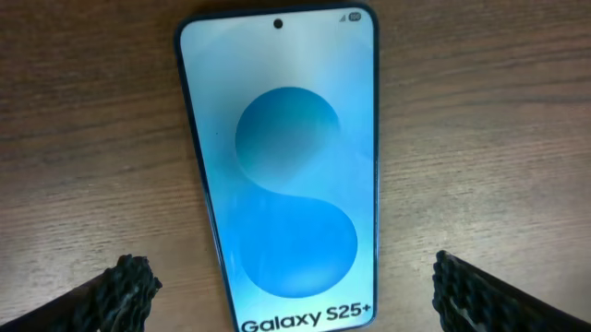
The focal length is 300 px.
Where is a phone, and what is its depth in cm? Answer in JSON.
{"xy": [278, 65], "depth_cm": 11.1}
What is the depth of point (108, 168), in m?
0.124
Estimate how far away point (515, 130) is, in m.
0.145
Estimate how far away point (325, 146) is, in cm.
12.4
